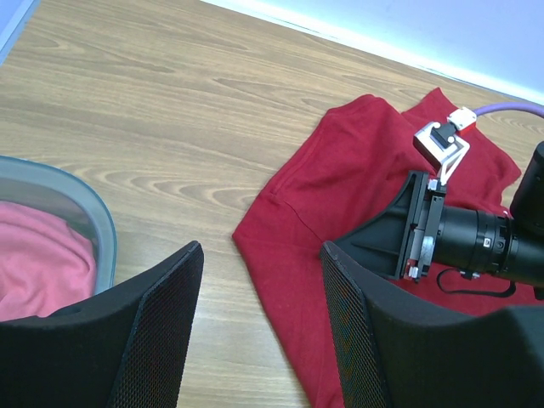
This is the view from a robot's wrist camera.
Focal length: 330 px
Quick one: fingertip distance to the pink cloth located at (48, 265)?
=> approximately 20.4 cm
